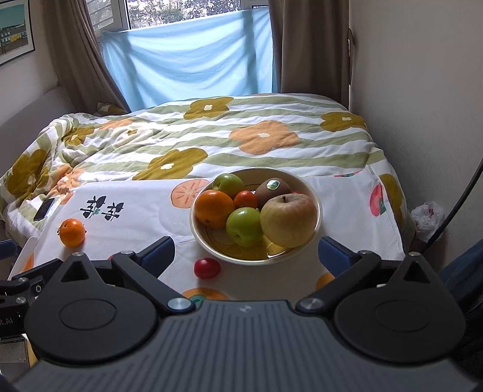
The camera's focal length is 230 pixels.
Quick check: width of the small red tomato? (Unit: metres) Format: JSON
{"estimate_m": 0.04}
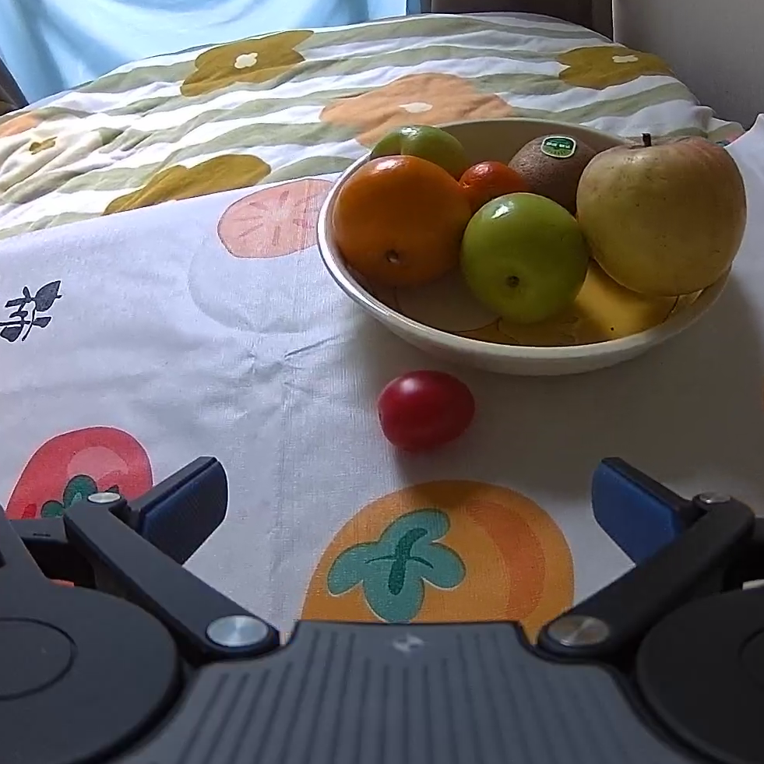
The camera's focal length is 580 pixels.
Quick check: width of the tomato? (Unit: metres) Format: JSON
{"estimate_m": 0.04}
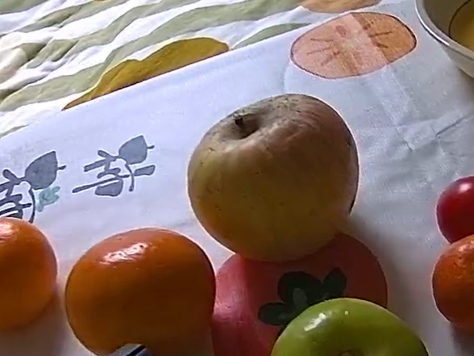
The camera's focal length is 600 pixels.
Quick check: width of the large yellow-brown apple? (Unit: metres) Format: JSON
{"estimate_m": 0.07}
